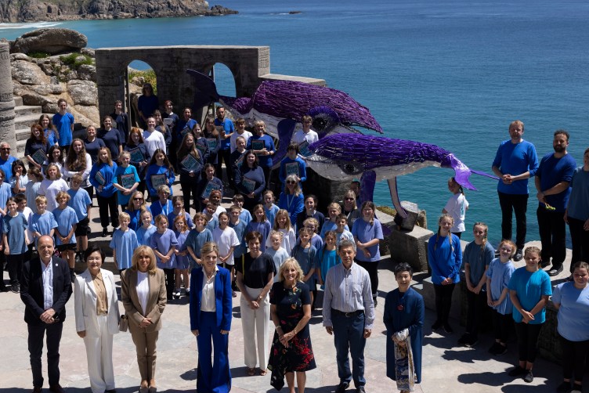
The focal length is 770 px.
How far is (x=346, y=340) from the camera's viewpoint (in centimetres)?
771

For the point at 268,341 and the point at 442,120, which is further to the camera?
the point at 442,120

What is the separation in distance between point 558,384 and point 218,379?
3588 mm

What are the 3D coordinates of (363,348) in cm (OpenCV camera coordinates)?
(71, 157, 797)

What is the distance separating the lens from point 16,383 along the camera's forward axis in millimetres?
8002

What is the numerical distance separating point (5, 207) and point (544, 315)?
743 centimetres

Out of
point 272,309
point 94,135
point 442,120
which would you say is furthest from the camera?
point 442,120

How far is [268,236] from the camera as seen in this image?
939 centimetres

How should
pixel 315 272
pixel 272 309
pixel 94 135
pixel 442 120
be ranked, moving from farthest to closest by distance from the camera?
pixel 442 120 → pixel 94 135 → pixel 315 272 → pixel 272 309

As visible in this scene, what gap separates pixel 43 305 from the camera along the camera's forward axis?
7486 mm

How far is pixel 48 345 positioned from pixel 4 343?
1.78 m

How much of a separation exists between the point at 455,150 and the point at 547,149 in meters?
3.97

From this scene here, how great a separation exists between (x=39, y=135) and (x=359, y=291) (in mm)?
6836

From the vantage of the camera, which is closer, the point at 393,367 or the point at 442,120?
the point at 393,367

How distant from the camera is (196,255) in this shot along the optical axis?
9751 millimetres

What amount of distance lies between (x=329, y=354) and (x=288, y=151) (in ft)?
12.4

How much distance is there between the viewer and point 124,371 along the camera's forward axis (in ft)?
27.2

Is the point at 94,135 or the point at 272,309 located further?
the point at 94,135

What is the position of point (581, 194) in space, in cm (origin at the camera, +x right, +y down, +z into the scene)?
(336, -2, 920)

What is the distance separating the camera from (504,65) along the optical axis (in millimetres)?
63178

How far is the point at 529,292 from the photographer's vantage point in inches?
324

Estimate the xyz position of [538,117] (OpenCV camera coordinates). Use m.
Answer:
(12.92, -4.17, 41.56)

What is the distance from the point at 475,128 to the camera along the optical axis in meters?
38.9
